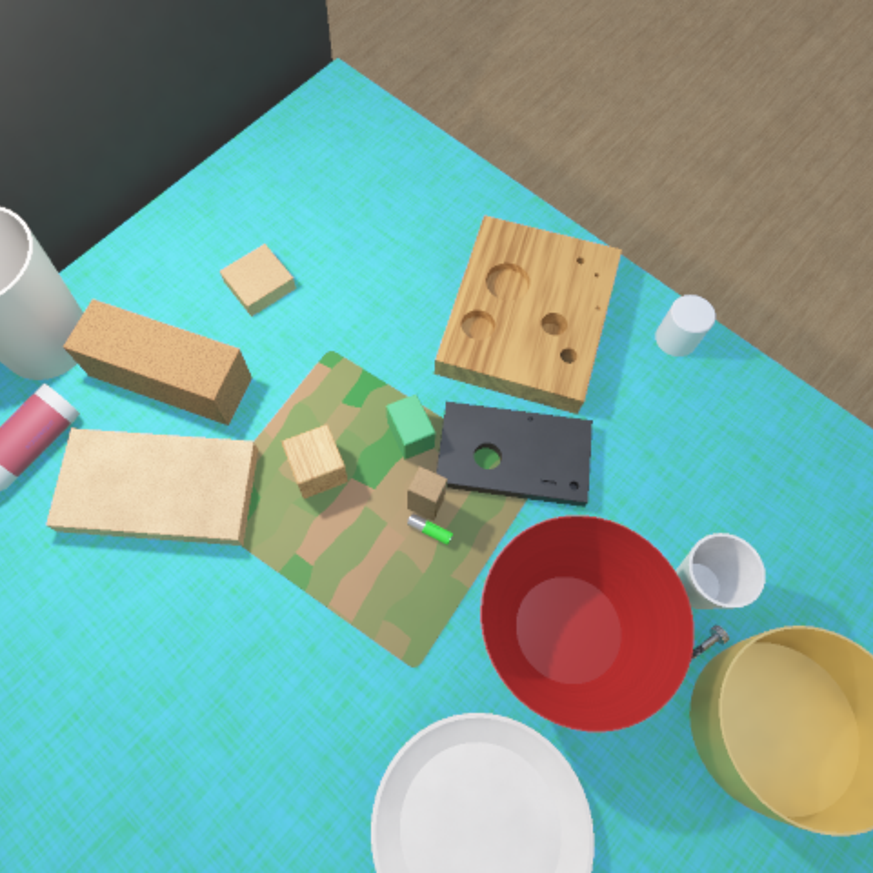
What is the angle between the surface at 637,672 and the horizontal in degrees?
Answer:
60°.
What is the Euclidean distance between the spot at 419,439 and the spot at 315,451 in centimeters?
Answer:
11.3 cm.
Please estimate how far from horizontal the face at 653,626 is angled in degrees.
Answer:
61°.
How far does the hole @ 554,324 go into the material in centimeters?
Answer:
2.5 cm.
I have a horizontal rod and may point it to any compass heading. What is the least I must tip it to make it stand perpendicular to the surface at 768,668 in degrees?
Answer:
90°.
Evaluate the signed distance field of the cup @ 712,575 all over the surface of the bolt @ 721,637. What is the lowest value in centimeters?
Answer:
1.7 cm.
